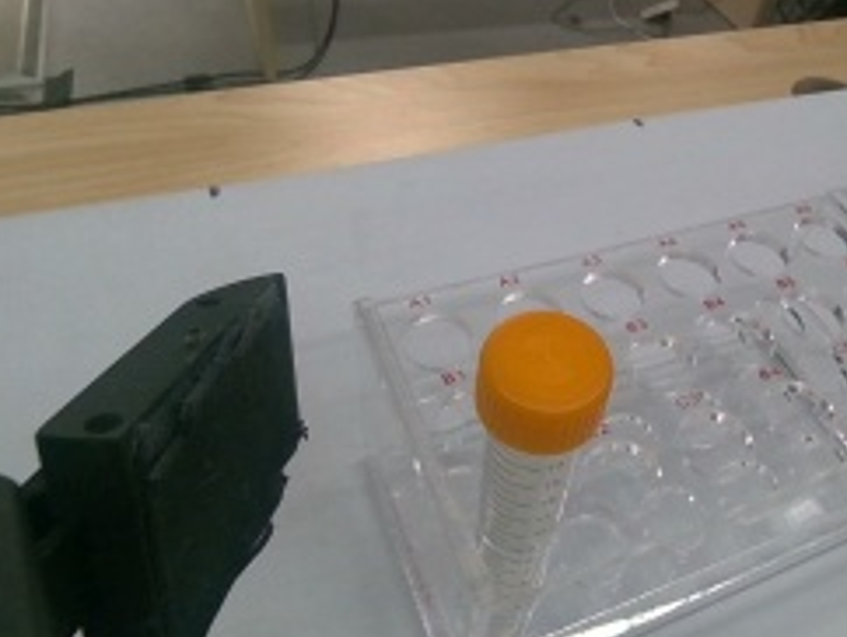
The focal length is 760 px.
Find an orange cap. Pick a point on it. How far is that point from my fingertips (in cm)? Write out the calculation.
Where the fingertips would meet: at (585, 318), depth ≈ 11.2 cm
Orange cap: at (547, 372), depth ≈ 11.5 cm
Ahead = object depth - fingertip depth = 11.5 - 11.2 = 0.3 cm
Right of the fingertips ≈ -0.5 cm
Down from the fingertips ≈ 0.8 cm
Straight-line distance = sqrt(ahead^2 + right^2 + down^2) = sqrt(0.3^2 + (-0.5)^2 + 0.8^2) = 1.0 cm
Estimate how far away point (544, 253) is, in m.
0.308
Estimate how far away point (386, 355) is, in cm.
17.6
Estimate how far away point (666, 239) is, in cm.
21.5
